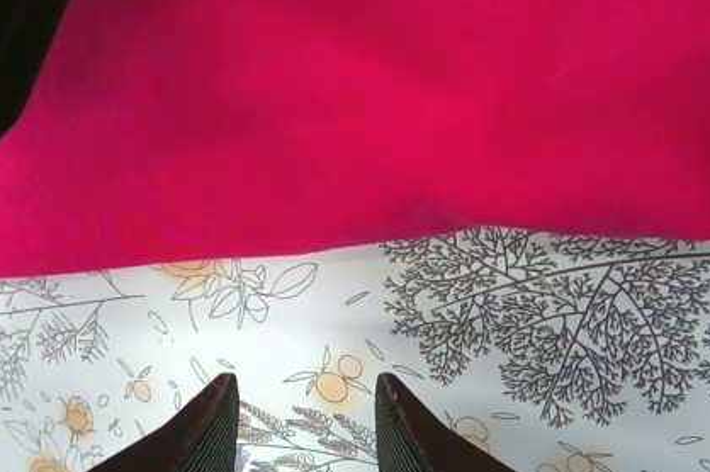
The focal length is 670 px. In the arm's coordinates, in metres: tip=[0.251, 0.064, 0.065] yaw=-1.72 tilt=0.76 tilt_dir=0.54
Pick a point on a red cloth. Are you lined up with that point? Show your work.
Red cloth: at (294, 68)
Where the gripper would land if lowered straight down: (405, 317)
Gap right in the image ≈ -0.034 m
Gap up in the image ≈ 0.069 m
Image right, in the arm's axes = (cos(yaw), sin(yaw)) = (cos(-1.72), sin(-1.72)) = (-0.149, -0.989)
Image up, in the arm's axes = (-sin(yaw), cos(yaw)) = (0.989, -0.149)
Move = gap right * image right + gap up * image up = -0.034 * (-0.149, -0.989) + 0.069 * (0.989, -0.149) = (0.073, 0.023) m
Goal = tip + move = (0.251, 0.064) + (0.073, 0.023) = (0.324, 0.087) m
Distance to move = sqrt(0.073^2 + 0.023^2) = 0.077 m
Lined up (within 0.02 m)? 0.077 >= 0.02, so no
